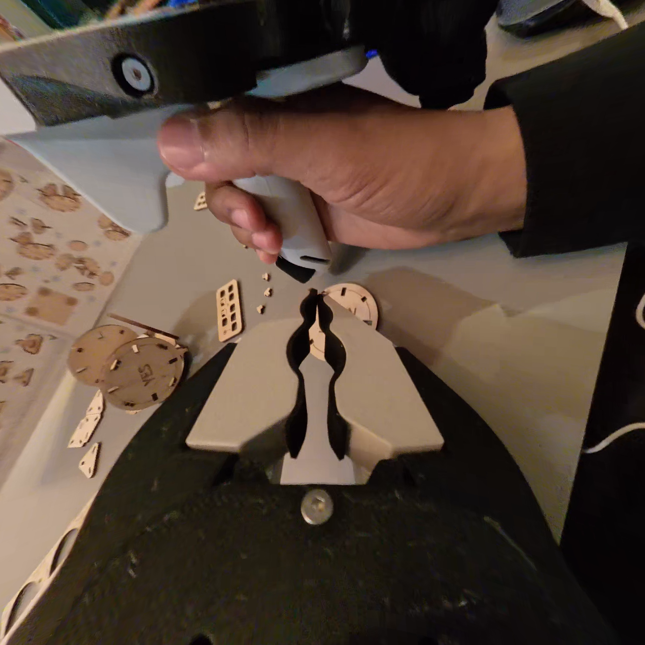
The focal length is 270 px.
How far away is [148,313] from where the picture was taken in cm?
29.7

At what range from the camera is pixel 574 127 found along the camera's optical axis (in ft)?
0.285

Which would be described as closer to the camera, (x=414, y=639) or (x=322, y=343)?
(x=414, y=639)

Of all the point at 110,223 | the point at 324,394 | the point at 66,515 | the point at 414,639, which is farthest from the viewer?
the point at 110,223

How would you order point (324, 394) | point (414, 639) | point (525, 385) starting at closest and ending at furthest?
point (414, 639)
point (525, 385)
point (324, 394)

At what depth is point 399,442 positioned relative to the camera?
2.57 inches

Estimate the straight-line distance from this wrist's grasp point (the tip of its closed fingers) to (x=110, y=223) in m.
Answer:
0.366

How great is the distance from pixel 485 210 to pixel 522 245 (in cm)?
2.8

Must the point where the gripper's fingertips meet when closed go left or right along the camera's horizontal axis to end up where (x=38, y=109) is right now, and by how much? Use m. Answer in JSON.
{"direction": "left", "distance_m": 0.076}

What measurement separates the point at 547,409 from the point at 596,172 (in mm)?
88

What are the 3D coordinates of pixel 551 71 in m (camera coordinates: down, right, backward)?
(-0.084, 0.077, -0.091)

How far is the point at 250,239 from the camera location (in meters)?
0.131

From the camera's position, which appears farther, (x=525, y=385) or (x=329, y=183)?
(x=525, y=385)

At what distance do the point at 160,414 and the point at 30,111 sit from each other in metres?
0.088

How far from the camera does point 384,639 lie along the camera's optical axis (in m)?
0.037

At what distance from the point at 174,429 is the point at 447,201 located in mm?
114

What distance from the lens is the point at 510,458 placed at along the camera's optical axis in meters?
0.062

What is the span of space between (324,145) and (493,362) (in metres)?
0.116

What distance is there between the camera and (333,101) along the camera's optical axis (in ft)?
0.285

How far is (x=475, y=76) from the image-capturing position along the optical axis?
94 mm

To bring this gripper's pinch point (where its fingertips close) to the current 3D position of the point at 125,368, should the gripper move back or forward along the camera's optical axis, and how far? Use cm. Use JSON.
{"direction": "forward", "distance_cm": 3.1}

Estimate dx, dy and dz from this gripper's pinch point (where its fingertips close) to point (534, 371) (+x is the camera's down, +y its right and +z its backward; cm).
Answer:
(3.6, 9.2, 3.5)

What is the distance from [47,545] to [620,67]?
0.462 metres

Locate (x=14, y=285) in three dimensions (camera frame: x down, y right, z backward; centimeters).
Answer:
(-4.2, -34.9, -30.7)

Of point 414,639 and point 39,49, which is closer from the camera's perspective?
point 414,639

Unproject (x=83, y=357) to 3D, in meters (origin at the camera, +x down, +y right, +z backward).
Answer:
(0.028, -0.188, -0.213)

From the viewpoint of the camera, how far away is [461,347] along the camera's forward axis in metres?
0.135
